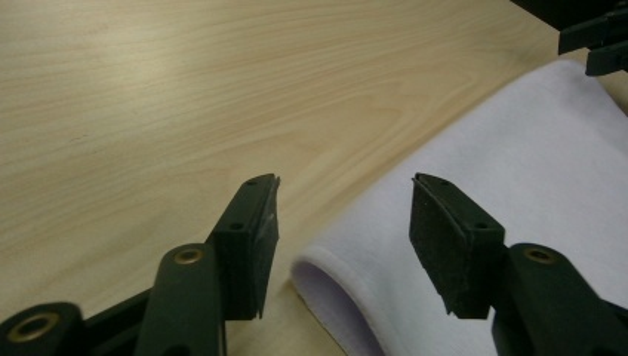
Looking at this photo, is the spot at (x=613, y=183) or the spot at (x=507, y=79) farther from where the picture was taken? the spot at (x=507, y=79)
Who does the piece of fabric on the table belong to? The photo doesn't show who owns it, so I can't tell.
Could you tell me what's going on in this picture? Two dark gripper fingers are held open above a pale, soft-looking cloth with a curled-up corner, lying on a light wood-grain surface, with another dark gripper-like part at the top right.
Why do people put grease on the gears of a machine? Grease reduces friction and wear so the gears run smoothly and last longer.
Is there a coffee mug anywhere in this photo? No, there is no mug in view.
Let me know the depth of the cloth @ (x=519, y=171). 22.8 centimetres
